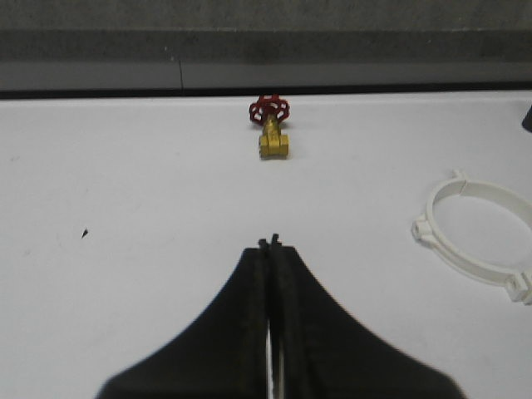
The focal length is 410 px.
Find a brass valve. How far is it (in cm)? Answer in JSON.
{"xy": [270, 110], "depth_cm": 50.9}
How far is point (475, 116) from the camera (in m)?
0.566
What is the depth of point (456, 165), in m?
0.495
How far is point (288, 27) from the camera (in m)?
0.521
